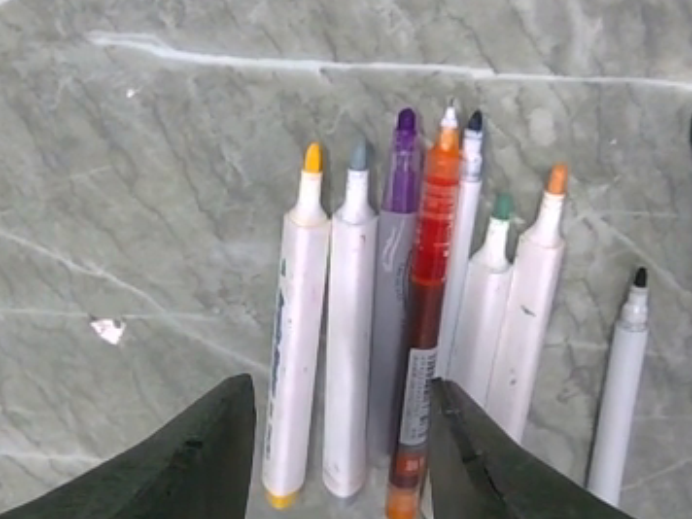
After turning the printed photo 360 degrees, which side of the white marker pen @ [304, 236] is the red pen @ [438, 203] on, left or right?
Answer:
Right.
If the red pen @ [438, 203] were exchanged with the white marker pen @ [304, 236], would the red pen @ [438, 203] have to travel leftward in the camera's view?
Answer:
Yes.
